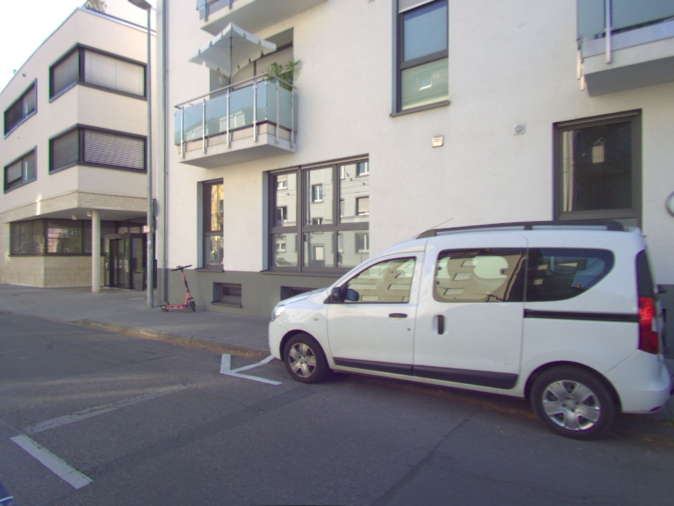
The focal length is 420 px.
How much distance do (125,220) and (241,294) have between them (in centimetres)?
1468

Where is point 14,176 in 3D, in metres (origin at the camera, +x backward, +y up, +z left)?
(-20.96, 3.96, 17.08)

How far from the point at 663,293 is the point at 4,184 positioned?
2840 centimetres

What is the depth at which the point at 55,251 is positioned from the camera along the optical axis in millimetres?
19726

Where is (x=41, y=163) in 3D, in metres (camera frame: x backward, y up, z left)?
(-17.65, 3.85, 13.10)

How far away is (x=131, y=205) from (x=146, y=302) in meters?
6.71

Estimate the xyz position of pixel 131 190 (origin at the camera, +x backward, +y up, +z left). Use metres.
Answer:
(-16.66, 2.49, 8.49)

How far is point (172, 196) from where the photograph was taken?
466 inches

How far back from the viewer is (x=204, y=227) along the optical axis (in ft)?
37.3

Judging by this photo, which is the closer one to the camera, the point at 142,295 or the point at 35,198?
the point at 142,295

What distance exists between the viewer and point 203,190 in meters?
11.5

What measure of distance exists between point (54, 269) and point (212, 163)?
14229mm

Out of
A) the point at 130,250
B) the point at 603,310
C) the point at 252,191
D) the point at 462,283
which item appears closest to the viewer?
the point at 603,310

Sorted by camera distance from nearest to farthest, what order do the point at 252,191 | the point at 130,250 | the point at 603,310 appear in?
the point at 603,310, the point at 252,191, the point at 130,250

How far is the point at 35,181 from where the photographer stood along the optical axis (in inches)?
714

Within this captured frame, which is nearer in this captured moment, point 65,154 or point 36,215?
point 65,154

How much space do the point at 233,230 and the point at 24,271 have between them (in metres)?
17.2

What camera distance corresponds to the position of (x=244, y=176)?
1025cm

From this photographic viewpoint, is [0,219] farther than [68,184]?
Yes

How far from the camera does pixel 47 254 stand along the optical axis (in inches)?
771

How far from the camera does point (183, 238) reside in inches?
455

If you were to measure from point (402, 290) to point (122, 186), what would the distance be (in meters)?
15.6

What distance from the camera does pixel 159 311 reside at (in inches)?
378
